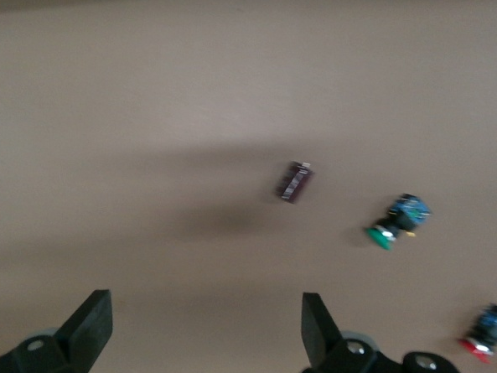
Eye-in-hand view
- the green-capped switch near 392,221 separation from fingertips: 35.7cm
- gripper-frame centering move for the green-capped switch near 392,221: right 23.2cm, down 2.7cm
